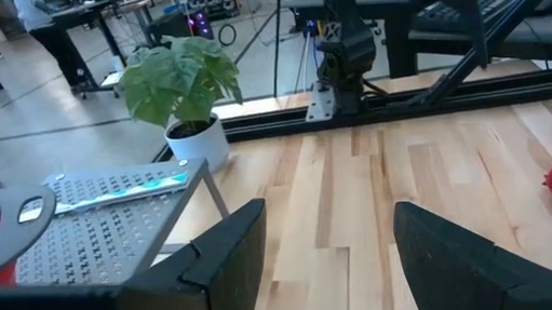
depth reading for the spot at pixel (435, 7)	763 mm
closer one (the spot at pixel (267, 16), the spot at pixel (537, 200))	the spot at pixel (537, 200)
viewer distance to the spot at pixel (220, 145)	609 mm
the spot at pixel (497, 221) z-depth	374 mm
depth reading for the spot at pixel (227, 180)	591 mm
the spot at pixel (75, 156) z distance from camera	3002 mm
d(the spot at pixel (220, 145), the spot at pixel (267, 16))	4756 mm
